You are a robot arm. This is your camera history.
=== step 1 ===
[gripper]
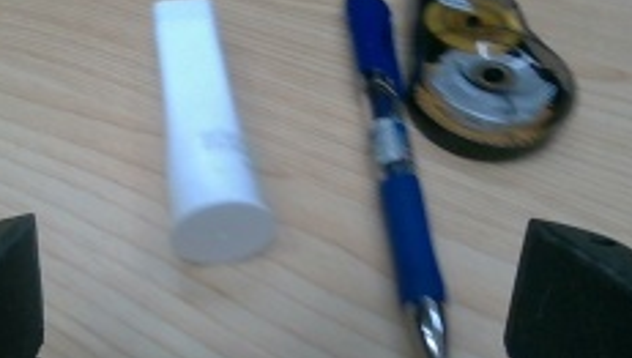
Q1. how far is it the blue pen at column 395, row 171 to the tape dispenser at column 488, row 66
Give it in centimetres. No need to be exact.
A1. 5 cm.

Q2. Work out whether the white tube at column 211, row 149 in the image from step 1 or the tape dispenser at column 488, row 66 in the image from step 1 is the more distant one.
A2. The tape dispenser.

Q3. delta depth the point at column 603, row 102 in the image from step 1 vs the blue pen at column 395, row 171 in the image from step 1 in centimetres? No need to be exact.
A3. 4 cm.

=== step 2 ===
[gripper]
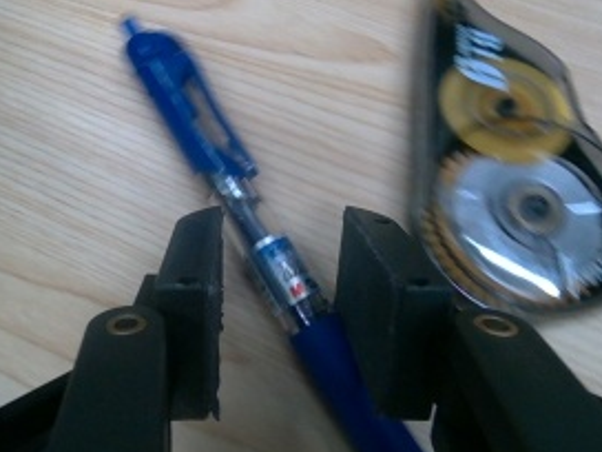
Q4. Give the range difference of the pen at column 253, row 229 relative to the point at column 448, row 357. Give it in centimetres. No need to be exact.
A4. 4 cm.

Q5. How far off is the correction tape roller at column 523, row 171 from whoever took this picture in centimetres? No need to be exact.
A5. 12 cm.

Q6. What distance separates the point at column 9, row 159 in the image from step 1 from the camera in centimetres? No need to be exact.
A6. 17 cm.

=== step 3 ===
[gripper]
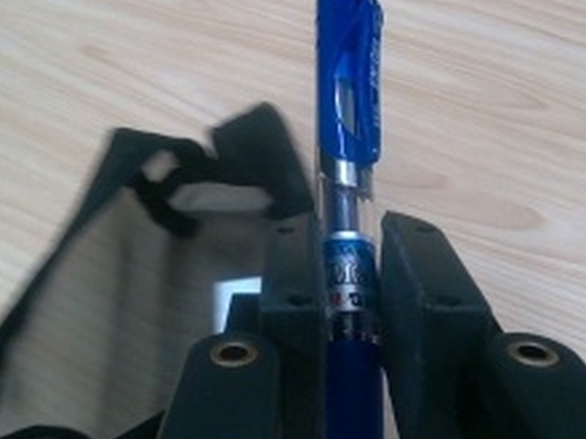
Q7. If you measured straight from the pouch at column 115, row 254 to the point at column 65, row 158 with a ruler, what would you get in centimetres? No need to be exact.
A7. 7 cm.

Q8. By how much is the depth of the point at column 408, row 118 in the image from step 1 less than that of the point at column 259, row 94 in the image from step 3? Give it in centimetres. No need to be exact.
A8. 10 cm.

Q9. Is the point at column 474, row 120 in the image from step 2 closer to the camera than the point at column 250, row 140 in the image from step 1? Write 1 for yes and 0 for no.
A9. 1

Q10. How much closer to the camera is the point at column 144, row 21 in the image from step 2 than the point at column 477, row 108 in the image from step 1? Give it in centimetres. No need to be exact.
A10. 5 cm.

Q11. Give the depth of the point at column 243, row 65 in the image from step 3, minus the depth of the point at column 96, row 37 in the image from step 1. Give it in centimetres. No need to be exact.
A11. 10 cm.

